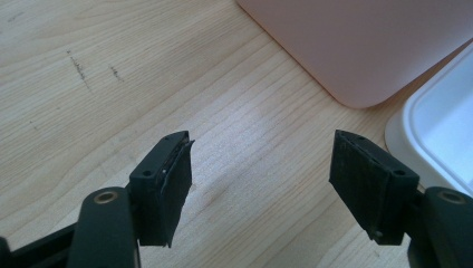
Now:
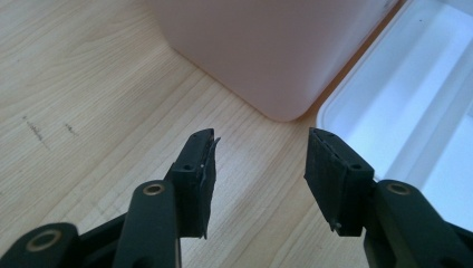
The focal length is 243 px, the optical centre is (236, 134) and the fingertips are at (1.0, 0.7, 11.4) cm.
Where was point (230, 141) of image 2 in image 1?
[290, 118]
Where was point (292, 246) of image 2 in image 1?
[346, 246]
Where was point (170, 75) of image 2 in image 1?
[231, 34]
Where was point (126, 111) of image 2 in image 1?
[179, 64]
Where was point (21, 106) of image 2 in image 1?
[67, 39]
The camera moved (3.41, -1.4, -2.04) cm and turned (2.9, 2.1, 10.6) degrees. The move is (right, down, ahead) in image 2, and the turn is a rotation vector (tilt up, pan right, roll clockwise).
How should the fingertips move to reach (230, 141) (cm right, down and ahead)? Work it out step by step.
Same point in image 1: (290, 118)
Lens distortion: small
With the camera's turn undone = (290, 118) rotated by (-2.9, -2.1, -10.6) degrees = (278, 122)
Parallax in x = 278 - 230 = 48 px
Pixels from centre = 278 - 236 = 42 px
Depth = (focal length × move right - pixels from centre × move ahead) / parallax = (243 × 3.41 - 42 × (-2.04)) / 48 = (828.63 - (-85.68)) / 48 = 914.31 / 48 = 19.0 cm
Right of the camera = (x - centre x) × depth / focal length = (230 - 236) × 19.0 / 243 = -0.5 cm
Down from the camera = (y - centre y) × depth / focal length = (141 - 134) × 19.0 / 243 = 0.5 cm
From the fingertips = (right, down, depth) - fingertips = (-0.5, 0.5, 19.0) - (1.0, 0.7, 11.4) = (-1.5, -0.2, 7.6) cm
Would the fingertips close on that exact spot? no
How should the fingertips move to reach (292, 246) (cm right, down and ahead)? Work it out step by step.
Same point in image 1: (346, 246)
Lens distortion: small
With the camera's turn undone = (346, 246) rotated by (-2.9, -2.1, -10.6) degrees = (358, 237)
Parallax in x = 358 - 292 = 66 px
Pixels from centre = 358 - 236 = 122 px
Depth = (focal length × move right - pixels from centre × move ahead) / parallax = (243 × 3.41 - 122 × (-2.04)) / 66 = (828.63 - (-248.88)) / 66 = 1077.51 / 66 = 16.3 cm
Right of the camera = (x - centre x) × depth / focal length = (292 - 236) × 16.3 / 243 = 3.8 cm
Down from the camera = (y - centre y) × depth / focal length = (246 - 134) × 16.3 / 243 = 7.5 cm
From the fingertips = (right, down, depth) - fingertips = (3.8, 7.5, 16.3) - (1.0, 0.7, 11.4) = (2.8, 6.8, 4.9) cm
Would the fingertips close on that exact spot? no
